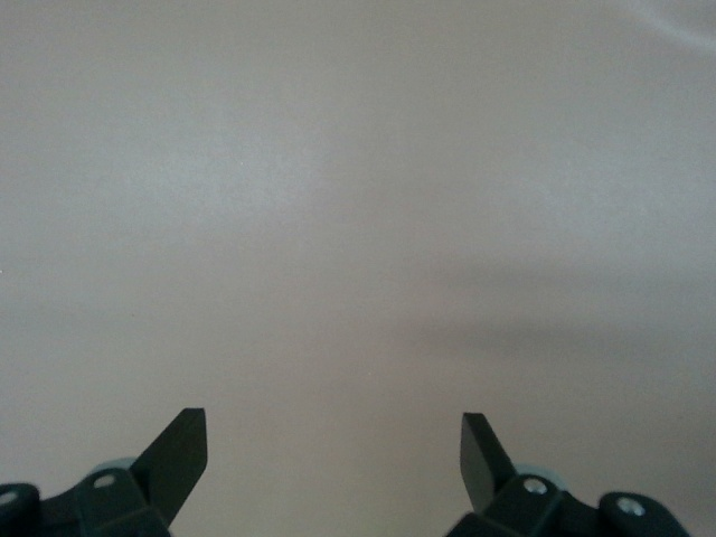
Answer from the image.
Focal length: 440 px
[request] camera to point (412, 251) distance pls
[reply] 24.1 inches.
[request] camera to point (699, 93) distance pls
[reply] 23.0 inches.
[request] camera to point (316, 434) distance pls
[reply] 25.3 inches.
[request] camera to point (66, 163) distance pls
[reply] 23.7 inches.
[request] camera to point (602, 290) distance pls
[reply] 24.2 inches.
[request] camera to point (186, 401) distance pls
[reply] 25.1 inches.
